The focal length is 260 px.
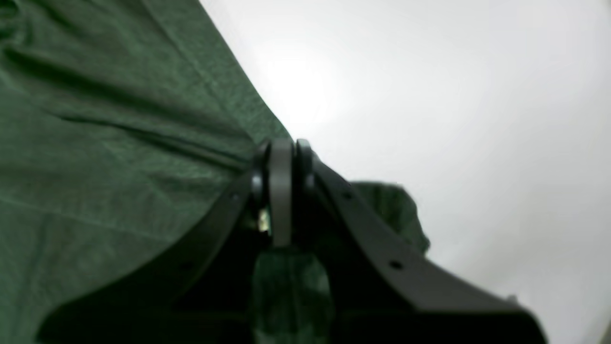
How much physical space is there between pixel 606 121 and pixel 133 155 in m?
0.237

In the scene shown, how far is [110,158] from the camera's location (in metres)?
0.124

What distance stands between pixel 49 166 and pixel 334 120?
0.458 feet

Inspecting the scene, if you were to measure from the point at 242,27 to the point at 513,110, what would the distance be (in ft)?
0.472

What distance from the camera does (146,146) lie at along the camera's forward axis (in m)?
0.123

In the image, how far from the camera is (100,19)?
11.9 cm

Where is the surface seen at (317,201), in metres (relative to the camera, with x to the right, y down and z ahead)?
(0.005, 0.010, 0.089)

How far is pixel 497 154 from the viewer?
0.134 meters

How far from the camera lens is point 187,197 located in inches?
5.02

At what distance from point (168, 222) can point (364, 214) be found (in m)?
0.102

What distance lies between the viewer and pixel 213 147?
0.123 m

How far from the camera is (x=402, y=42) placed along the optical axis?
13.1 centimetres

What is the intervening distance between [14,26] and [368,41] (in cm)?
16.6

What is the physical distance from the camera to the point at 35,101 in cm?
11.8

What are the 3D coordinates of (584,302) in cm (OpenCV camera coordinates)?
(15.0, 6.9, 13.6)

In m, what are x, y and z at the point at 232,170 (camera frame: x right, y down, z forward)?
(-0.034, -0.001, 0.125)

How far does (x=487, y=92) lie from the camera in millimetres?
132

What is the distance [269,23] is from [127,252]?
13.6cm
